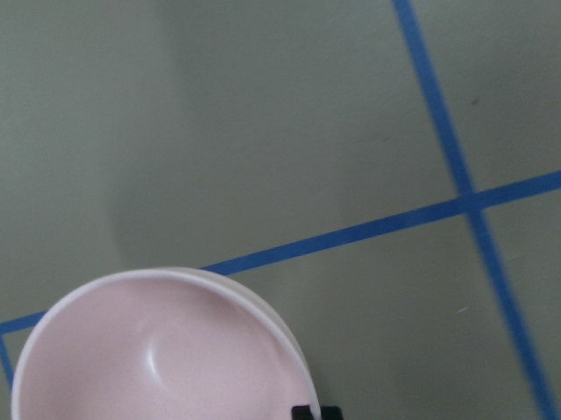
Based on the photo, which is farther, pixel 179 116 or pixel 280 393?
pixel 179 116

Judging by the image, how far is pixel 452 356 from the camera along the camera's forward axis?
0.815 feet

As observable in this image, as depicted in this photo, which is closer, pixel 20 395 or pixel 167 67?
pixel 20 395

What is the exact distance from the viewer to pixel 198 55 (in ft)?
0.915

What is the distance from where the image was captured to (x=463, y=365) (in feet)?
0.811

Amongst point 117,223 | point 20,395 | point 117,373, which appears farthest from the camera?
point 117,223

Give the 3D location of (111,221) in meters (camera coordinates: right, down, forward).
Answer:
(-0.128, 0.009, 0.308)

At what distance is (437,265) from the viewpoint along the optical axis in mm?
246

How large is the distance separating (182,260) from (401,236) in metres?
0.153

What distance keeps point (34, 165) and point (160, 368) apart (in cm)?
20.9

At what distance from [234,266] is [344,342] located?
8.9 cm

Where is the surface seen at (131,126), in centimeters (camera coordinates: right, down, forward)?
(-10.9, -6.1, 29.8)

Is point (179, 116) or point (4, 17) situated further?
point (4, 17)

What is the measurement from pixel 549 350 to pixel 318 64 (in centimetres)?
21.8

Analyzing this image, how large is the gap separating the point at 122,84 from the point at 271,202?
0.466 feet

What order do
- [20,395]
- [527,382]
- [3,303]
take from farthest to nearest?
[3,303], [527,382], [20,395]

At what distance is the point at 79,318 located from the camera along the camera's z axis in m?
0.188

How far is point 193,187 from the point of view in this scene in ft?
0.942

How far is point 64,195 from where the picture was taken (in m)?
0.318

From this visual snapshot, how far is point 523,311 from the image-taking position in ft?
0.776

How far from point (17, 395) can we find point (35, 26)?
27.5 cm

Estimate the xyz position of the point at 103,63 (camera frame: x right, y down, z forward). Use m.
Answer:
(-0.130, -0.109, 0.300)

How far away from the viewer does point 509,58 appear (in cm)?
22.8
